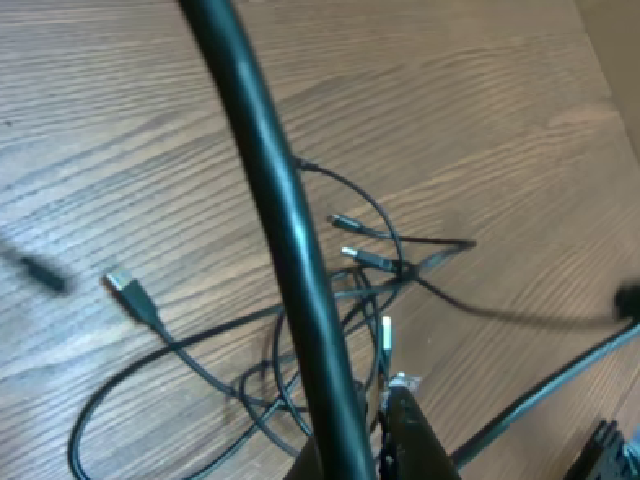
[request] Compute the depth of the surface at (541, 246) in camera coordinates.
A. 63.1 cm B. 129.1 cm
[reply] A.
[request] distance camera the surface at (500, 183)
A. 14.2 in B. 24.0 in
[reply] B.
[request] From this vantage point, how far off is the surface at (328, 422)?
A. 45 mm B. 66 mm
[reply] B.
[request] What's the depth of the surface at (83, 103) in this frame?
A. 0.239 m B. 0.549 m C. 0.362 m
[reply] C.
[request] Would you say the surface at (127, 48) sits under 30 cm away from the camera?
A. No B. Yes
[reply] A.
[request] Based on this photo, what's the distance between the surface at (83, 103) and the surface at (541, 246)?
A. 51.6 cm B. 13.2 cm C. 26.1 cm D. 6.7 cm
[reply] A.
